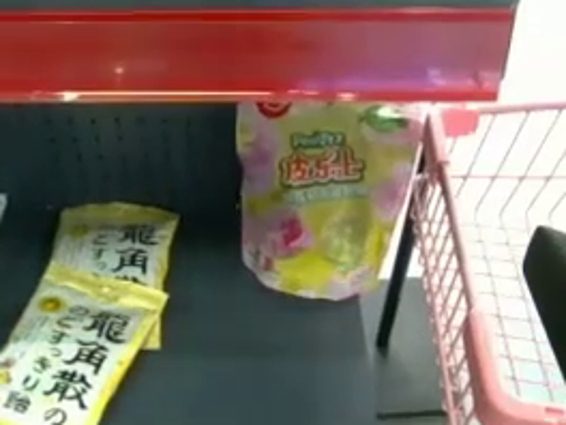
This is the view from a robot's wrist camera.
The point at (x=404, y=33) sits 0.327 m from the camera.
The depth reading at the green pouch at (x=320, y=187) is 0.683 m.
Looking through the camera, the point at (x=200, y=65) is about 0.325 m away.
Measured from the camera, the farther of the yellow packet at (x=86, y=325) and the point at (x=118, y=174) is the point at (x=118, y=174).
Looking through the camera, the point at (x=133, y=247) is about 0.741 m away.
